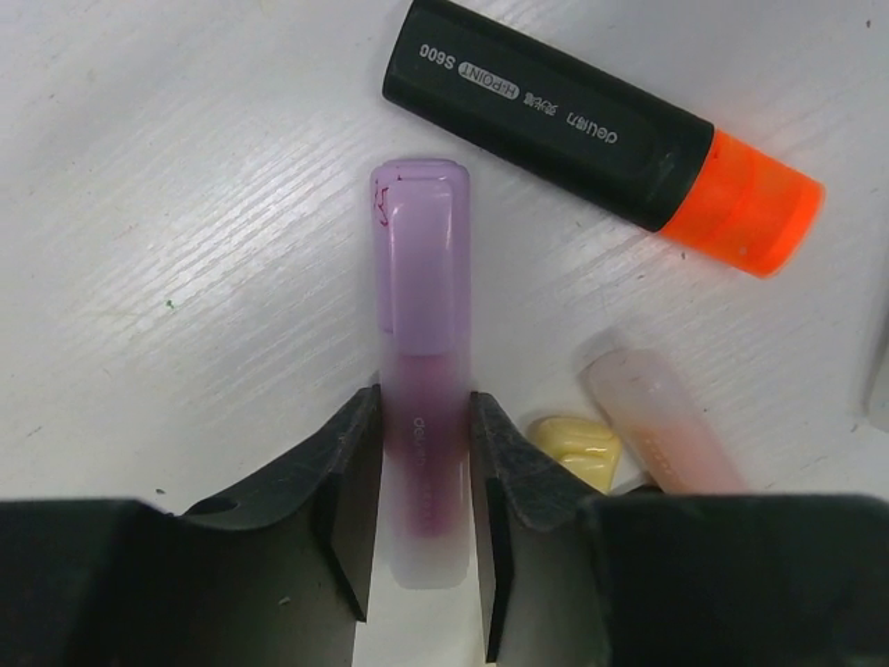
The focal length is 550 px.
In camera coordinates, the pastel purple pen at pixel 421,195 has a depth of 4.9 inches.
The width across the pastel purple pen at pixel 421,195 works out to 0.9 inches.
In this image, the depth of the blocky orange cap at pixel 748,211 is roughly 4.9 inches.
